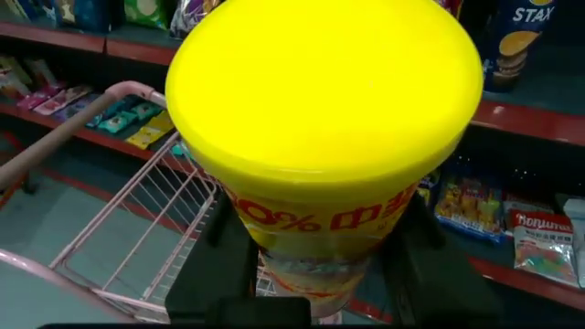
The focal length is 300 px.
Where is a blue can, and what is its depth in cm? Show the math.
Pixel: (521, 18)
Opposite edges: (486, 27), (529, 50)
Apparent size = sqrt((529 - 486)^2 + (50 - 27)^2) = 49 px
True size: about 7.3 cm
Depth = focal length * true size / apparent size = 300 * 7.3 / 49 = 44.7 cm
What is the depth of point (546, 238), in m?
0.72
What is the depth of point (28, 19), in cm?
105.8
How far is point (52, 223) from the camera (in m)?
1.40
